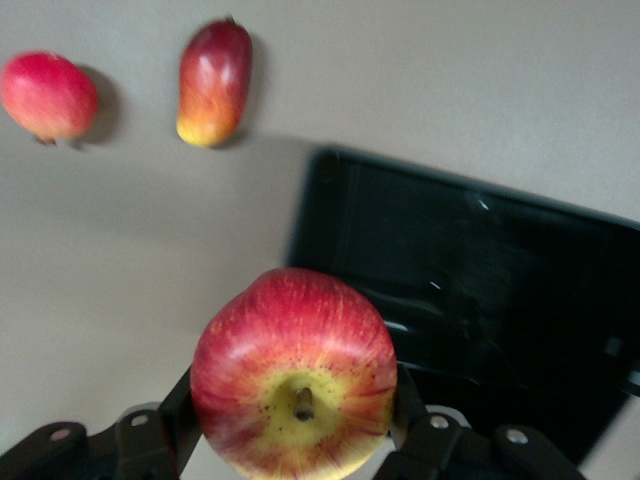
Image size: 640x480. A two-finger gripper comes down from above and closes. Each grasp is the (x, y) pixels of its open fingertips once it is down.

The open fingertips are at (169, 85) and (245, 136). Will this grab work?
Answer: Yes

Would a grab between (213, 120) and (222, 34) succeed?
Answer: No

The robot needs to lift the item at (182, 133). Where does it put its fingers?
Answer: [[172, 76], [259, 96]]

